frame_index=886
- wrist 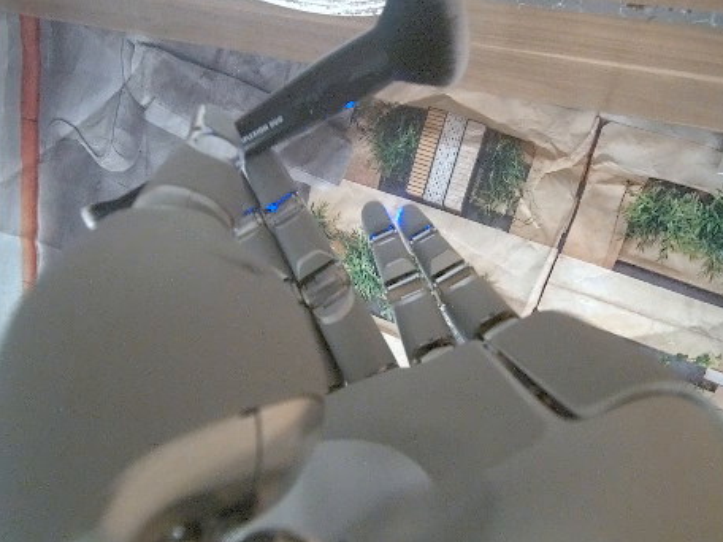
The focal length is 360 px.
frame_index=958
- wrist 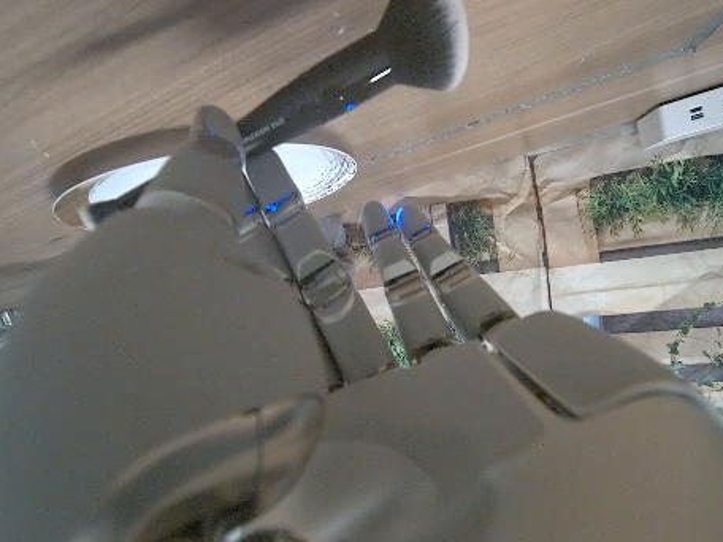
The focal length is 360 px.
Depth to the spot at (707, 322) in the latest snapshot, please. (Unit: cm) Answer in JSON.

{"answer_cm": 53.1}

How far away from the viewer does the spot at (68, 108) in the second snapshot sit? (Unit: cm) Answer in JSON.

{"answer_cm": 18.5}

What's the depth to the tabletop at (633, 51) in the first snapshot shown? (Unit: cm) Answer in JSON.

{"answer_cm": 29.6}

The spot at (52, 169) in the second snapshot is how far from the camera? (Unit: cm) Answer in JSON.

{"answer_cm": 24.3}

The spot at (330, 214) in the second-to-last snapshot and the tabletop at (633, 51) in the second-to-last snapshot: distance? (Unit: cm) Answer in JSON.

{"answer_cm": 40.4}

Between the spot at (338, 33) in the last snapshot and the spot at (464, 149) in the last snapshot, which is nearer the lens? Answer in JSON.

{"answer": "spot at (338, 33) in the last snapshot"}

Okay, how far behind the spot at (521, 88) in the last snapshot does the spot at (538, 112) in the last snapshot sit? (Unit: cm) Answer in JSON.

{"answer_cm": 8.7}

